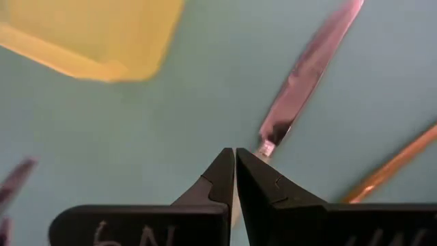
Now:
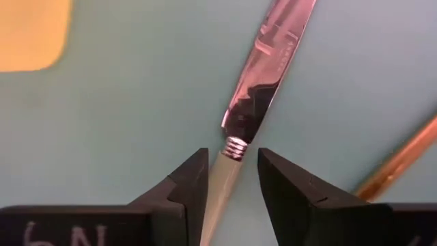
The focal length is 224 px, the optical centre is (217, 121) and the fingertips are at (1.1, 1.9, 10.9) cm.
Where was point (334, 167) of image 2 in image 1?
[335, 171]
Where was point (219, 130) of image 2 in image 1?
[256, 135]
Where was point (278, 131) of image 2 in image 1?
[300, 139]
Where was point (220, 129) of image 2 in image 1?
[257, 134]
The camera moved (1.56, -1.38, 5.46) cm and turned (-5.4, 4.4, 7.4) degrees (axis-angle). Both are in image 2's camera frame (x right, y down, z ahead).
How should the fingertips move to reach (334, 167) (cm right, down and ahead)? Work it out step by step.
In image 1: (335, 171)
Lens distortion: small
Without the rotation = (335, 171) rotated by (5.4, -4.4, -7.4) degrees = (316, 134)
Shift in y = 134 - 167 = -33 px
Pixels from centre = 134 - 121 = 13 px
Depth = (focal length · move down - pixels from centre · move ahead) / shift = (224 · (-1.38) - 13 · 5.46) / (-33) = (-309.12 - 70.98) / (-33) = -380.1 / (-33) = 11.5 cm
Right of the camera = (x - centre x) · depth / focal length = (334 - 217) · 11.5 / 224 = 6.0 cm
Down from the camera = (y - centre y) · depth / focal length = (167 - 121) · 11.5 / 224 = 2.4 cm
Offset = (right, down, depth) - fingertips = (6.0, 2.4, 11.5) - (1.1, 1.9, 10.9) = (4.9, 0.5, 0.6) cm
Would the fingertips close on that exact spot? no
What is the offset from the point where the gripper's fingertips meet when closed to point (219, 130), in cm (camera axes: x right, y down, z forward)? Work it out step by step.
In image 1: (256, 135)
Lens distortion: small
Without the rotation = (256, 135) rotated by (5.4, -4.4, -7.4) degrees = (239, 110)
Shift in x = 239 - 219 = 20 px
Pixels from centre = 239 - 217 = 22 px
Depth = (focal length · move right - pixels from centre · move ahead) / shift = (224 · 1.56 - 22 · 5.46) / 20 = (349.44 - 120.12) / 20 = 229.32 / 20 = 11.5 cm
Right of the camera = (x - centre x) · depth / focal length = (219 - 217) · 11.5 / 224 = 0.1 cm
Down from the camera = (y - centre y) · depth / focal length = (130 - 121) · 11.5 / 224 = 0.5 cm
Offset = (right, down, depth) - fingertips = (0.1, 0.5, 11.5) - (1.1, 1.9, 10.9) = (-1.0, -1.4, 0.6) cm
Would the fingertips close on that exact spot? maybe
